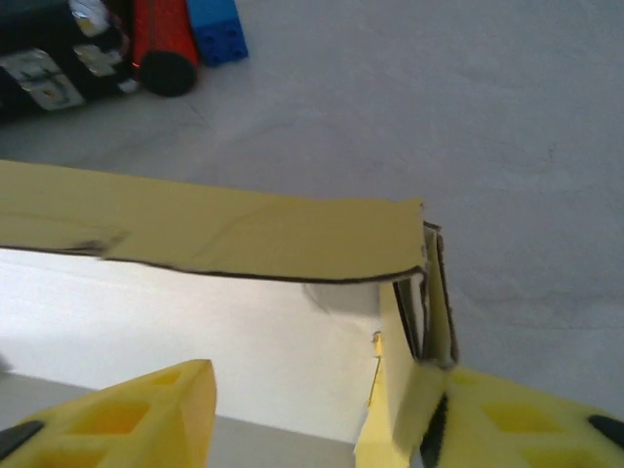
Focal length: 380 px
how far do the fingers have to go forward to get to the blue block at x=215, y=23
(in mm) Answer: Something like 214 mm.
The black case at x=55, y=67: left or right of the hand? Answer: The answer is left.
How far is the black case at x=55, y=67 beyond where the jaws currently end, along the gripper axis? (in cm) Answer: 17.9 cm in the pointing direction.
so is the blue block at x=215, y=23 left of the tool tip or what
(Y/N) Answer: Y
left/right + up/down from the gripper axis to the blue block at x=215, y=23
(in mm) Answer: It's 62 mm left and 87 mm up in the gripper's frame.
